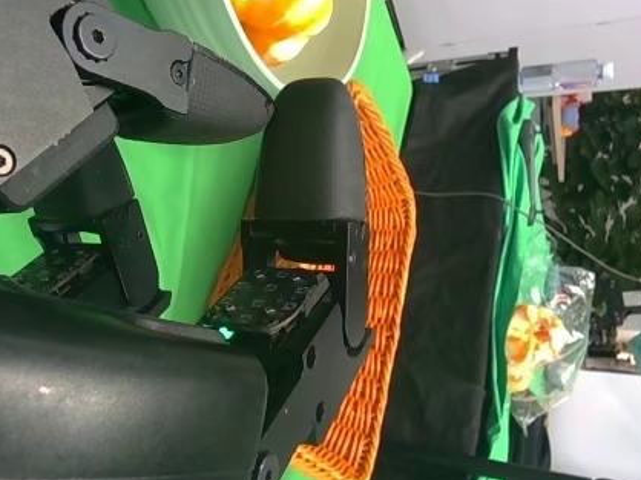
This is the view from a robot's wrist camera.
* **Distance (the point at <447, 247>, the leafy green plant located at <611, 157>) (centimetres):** 367.0
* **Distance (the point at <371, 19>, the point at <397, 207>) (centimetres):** 28.0
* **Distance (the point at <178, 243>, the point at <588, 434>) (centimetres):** 166.8
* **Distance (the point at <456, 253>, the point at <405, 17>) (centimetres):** 181.7
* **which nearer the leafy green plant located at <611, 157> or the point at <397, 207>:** point at <397, 207>
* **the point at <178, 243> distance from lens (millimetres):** 394
